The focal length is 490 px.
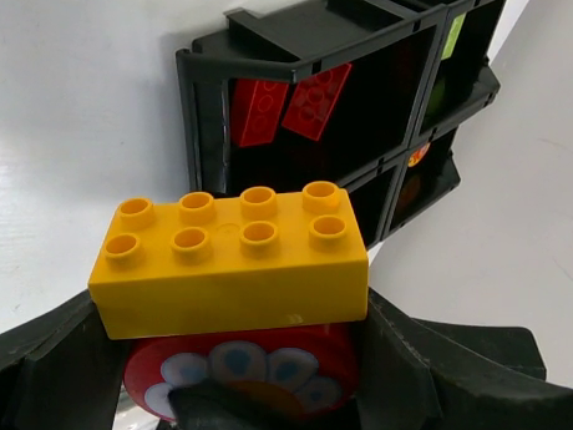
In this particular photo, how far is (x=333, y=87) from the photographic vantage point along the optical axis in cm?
37.7

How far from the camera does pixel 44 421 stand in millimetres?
82

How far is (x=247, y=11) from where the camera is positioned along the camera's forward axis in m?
0.314

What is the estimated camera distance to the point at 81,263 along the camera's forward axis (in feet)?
1.120

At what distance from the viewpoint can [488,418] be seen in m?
0.057

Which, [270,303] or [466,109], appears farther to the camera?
[466,109]

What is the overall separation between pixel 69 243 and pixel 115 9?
0.508 feet

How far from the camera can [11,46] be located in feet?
0.754

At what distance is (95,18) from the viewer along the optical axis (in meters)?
0.251

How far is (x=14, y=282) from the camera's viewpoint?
1.010ft

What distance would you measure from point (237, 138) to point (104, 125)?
0.094 meters

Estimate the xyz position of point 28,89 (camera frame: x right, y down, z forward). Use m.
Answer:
(-0.134, -0.065, 0.247)

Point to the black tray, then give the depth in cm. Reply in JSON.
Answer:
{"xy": [194, 117], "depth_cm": 29.7}

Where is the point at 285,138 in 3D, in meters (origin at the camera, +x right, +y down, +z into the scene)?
(-0.001, -0.062, 0.402)

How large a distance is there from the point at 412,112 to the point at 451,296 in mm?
434

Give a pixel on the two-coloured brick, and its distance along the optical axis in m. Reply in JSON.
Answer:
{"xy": [236, 259], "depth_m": 0.112}

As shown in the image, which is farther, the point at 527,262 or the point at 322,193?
the point at 527,262

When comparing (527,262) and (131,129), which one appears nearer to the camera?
(131,129)

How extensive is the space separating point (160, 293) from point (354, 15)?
0.273m
